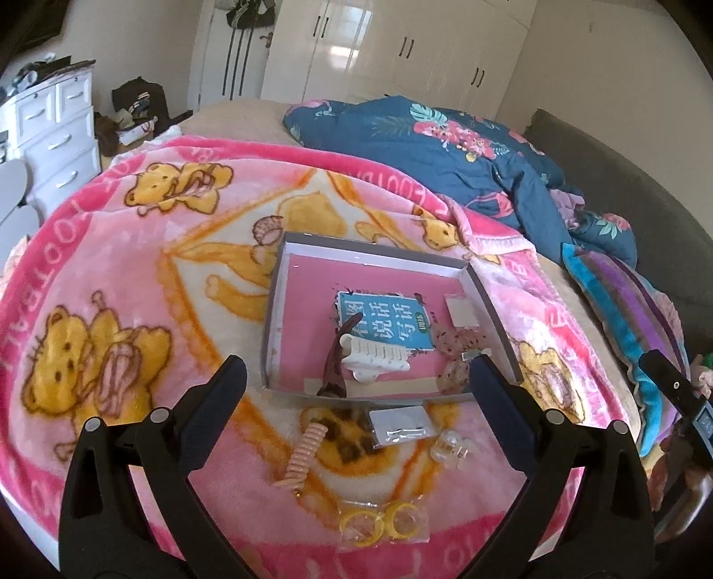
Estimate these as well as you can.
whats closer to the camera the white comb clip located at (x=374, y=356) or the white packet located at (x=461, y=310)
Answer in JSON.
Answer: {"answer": "white comb clip"}
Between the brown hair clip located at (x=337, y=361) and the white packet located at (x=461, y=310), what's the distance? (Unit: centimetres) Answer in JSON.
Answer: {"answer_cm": 21.6}
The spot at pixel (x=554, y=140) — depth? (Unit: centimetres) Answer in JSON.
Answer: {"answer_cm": 141.2}
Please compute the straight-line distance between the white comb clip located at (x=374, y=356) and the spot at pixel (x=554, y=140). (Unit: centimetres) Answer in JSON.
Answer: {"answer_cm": 215.4}
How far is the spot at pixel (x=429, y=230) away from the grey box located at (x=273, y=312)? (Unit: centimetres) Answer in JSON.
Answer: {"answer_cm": 36.1}
